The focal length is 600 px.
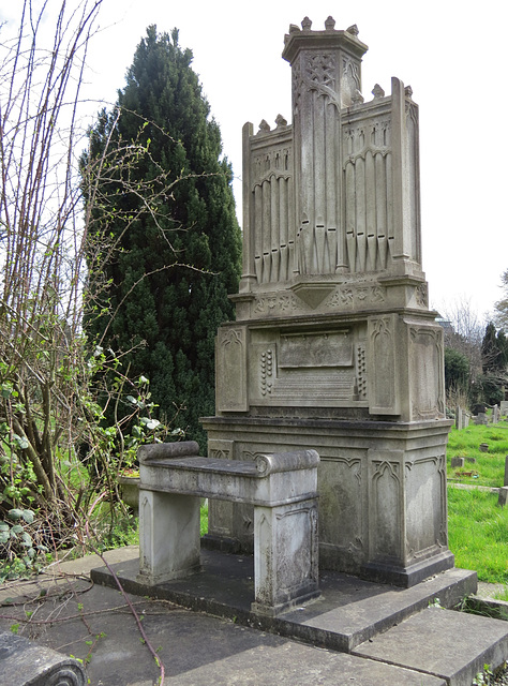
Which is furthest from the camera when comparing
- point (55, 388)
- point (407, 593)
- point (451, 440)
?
point (451, 440)

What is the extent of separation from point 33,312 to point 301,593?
2.97 m

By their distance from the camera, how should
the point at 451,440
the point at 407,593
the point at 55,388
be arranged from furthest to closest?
the point at 451,440
the point at 55,388
the point at 407,593

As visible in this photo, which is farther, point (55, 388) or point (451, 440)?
point (451, 440)

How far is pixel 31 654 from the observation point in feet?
7.25

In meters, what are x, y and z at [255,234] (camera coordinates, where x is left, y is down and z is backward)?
(-0.01, -1.01, -5.57)

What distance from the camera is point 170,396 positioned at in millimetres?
8242

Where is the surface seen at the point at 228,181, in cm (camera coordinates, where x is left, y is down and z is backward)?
(39, -250, -930)

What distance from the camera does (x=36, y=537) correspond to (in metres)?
5.04

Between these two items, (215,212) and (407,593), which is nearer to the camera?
(407,593)

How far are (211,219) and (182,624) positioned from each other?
624 cm

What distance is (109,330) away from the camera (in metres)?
8.45

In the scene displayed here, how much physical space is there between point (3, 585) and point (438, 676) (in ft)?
10.6

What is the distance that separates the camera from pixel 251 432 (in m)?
5.14

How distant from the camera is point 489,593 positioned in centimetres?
450

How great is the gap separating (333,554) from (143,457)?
163 centimetres

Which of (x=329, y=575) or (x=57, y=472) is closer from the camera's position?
(x=329, y=575)

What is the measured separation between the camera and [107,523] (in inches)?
249

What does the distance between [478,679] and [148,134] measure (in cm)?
789

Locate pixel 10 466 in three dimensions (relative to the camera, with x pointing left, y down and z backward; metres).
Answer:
(2.09, 1.06, -5.15)

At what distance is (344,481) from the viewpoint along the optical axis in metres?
4.55

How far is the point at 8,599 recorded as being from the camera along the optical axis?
4.23 meters

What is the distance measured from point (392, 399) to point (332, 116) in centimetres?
240
